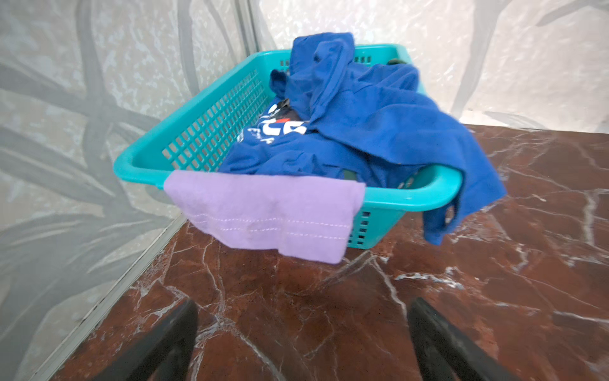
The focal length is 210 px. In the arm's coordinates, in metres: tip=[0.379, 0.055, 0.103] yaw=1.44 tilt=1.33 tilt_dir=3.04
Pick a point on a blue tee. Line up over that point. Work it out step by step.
Blue tee: pixel (379, 125)
Going straight down, the gripper lands at: (313, 369)
Offset right in the picture ≈ 0.066 m
Offset up in the picture ≈ 0.126 m
Picture right, in the arm's axes = (cos(yaw), sin(yaw)) = (cos(1.44), sin(1.44)) = (0.130, 0.991)
Picture up, in the arm's axes = (-sin(yaw), cos(yaw)) = (-0.991, 0.130)
Move = offset right × picture right + offset up × picture up = 0.066 × (0.130, 0.991) + 0.126 × (-0.991, 0.130) = (-0.116, 0.082) m
Target = tip + move = (0.379, 0.055) + (-0.116, 0.082) = (0.263, 0.137) m
Distance to move = √((-0.116)² + 0.082²) = 0.142 m
Lined up before moving (within 0.02 m)? 0.142 ≥ 0.02, so no
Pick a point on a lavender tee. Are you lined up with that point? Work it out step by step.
Lavender tee: pixel (263, 211)
Going straight down, the gripper lands at: (313, 369)
Offset right in the picture ≈ -0.022 m
Offset up in the picture ≈ 0.053 m
Picture right, in the arm's axes = (cos(yaw), sin(yaw)) = (cos(1.44), sin(1.44)) = (0.130, 0.991)
Picture up, in the arm's axes = (-sin(yaw), cos(yaw)) = (-0.991, 0.130)
Move = offset right × picture right + offset up × picture up = -0.022 × (0.130, 0.991) + 0.053 × (-0.991, 0.130) = (-0.055, -0.015) m
Target = tip + move = (0.379, 0.055) + (-0.055, -0.015) = (0.324, 0.040) m
Distance to move = √((-0.055)² + (-0.015)²) = 0.057 m
Lined up (within 0.02 m)? 0.057 ≥ 0.02, so no
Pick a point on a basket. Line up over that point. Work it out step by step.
Basket: pixel (204, 132)
Going straight down, the gripper lands at: (313, 369)
Offset right in the picture ≈ -0.121 m
Offset up in the picture ≈ 0.206 m
Picture right, in the arm's axes = (cos(yaw), sin(yaw)) = (cos(1.44), sin(1.44)) = (0.130, 0.991)
Picture up, in the arm's axes = (-sin(yaw), cos(yaw)) = (-0.991, 0.130)
Move = offset right × picture right + offset up × picture up = -0.121 × (0.130, 0.991) + 0.206 × (-0.991, 0.130) = (-0.220, -0.093) m
Target = tip + move = (0.379, 0.055) + (-0.220, -0.093) = (0.159, -0.038) m
Distance to move = √((-0.220)² + (-0.093)²) = 0.239 m
Lined up before moving (within 0.02 m)? 0.239 ≥ 0.02, so no
